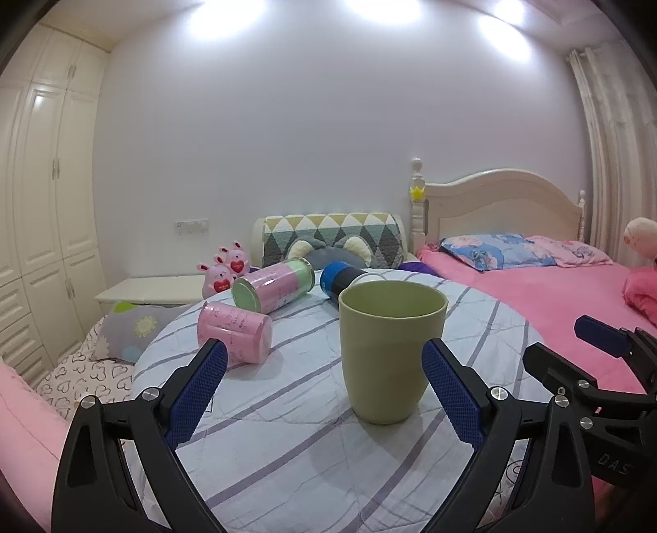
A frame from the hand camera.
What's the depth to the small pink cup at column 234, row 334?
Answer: About 9.3 in.
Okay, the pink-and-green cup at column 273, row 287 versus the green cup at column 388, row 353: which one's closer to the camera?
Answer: The green cup is closer to the camera.
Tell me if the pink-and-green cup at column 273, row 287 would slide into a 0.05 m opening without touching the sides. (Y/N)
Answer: N
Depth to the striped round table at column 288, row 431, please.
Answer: 6.6 in, roughly.
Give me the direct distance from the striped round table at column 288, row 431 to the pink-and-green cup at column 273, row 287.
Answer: Roughly 8.9 in.
